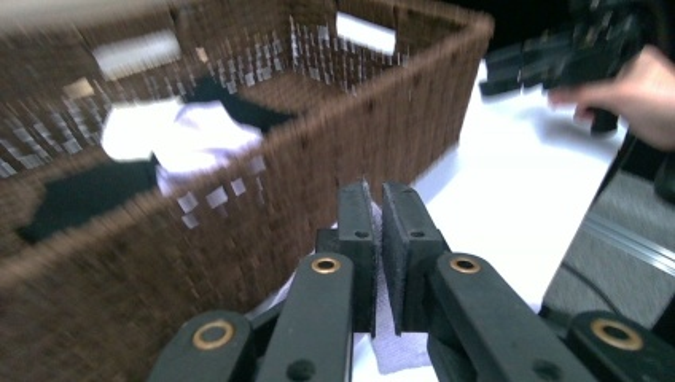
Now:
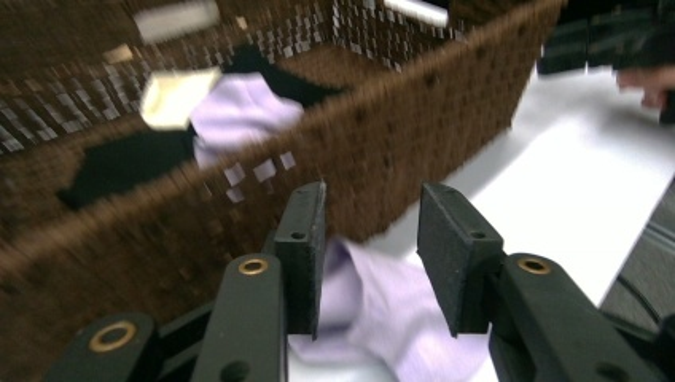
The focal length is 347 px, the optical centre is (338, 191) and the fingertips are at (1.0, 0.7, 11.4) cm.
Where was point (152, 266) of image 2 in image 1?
[110, 292]
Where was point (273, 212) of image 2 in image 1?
[229, 235]
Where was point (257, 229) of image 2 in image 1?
[213, 252]
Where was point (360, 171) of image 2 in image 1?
[311, 192]
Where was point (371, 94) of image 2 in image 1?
[312, 122]
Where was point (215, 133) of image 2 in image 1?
[177, 161]
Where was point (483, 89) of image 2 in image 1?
[425, 112]
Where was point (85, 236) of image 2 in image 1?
[44, 268]
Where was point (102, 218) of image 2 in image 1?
[61, 250]
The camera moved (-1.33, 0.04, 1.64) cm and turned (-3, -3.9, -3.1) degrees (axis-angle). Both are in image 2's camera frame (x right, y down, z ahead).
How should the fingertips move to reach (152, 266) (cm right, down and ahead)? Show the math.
In image 1: (110, 292)
Lens distortion: small, but the parallax is too slight for a reliable depth
Estimated depth ≈ 12.4 cm
Right of the camera = (x − centre x) × depth / focal length = (152 − 338) × 12.4 / 347 = -6.6 cm
Down from the camera = (y − centre y) × depth / focal length = (266 − 191) × 12.4 / 347 = 2.7 cm
Offset = (right, down, depth) − fingertips = (-6.6, 2.7, 12.4) − (1.0, 0.7, 11.4) = (-7.6, 2.0, 1.0) cm
Would closing now pinch that exact spot? no
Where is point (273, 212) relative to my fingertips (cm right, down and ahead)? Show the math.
In image 1: (229, 235)
Lens distortion: small
With the camera's turn undone = (229, 235) rotated by (3, 3.9, 3.1) degrees = (253, 211)
Shift in x = 253 − 273 = -20 px
Pixels from centre = 253 − 338 = -85 px
Depth = (focal length × move right − pixels from centre × move ahead) / shift = (347 × (-1.33) − (-85) × 1.64) / (-20) = (-461.51 − (-139.4)) / (-20) = -322.11 / (-20) = 16.1 cm
Right of the camera = (x − centre x) × depth / focal length = (273 − 338) × 16.1 / 347 = -3.0 cm
Down from the camera = (y − centre y) × depth / focal length = (212 − 191) × 16.1 / 347 = 1.0 cm
Offset = (right, down, depth) − fingertips = (-3.0, 1.0, 16.1) − (1.0, 0.7, 11.4) = (-4.0, 0.3, 4.7) cm
Would closing now pinch that exact spot? no
